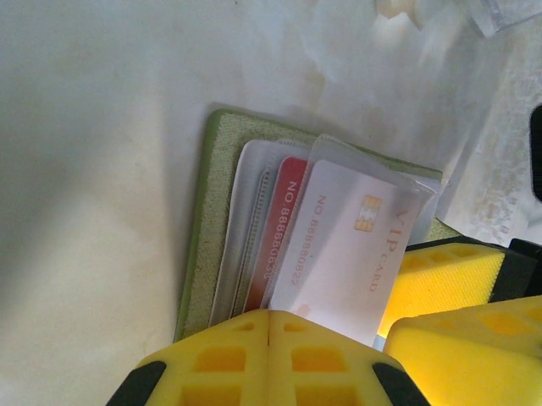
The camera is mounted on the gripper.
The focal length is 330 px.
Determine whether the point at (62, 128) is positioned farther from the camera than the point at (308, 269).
no

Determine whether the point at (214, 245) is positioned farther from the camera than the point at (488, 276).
no

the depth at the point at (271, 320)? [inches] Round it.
3 in

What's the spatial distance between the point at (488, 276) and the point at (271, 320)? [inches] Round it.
4 in

